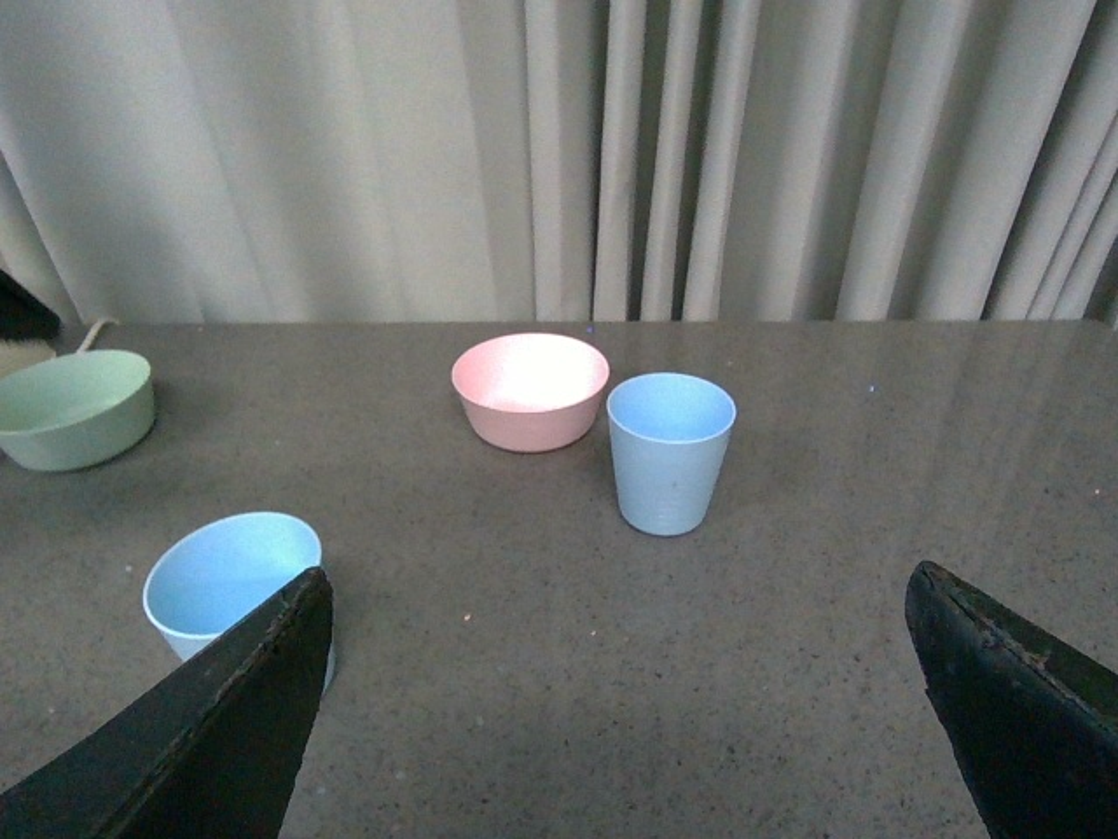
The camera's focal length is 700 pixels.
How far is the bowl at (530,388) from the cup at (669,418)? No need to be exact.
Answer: about 17cm
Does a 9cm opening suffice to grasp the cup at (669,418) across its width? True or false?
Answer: true
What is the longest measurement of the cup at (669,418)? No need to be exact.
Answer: about 10cm
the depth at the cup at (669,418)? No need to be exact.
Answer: about 46cm
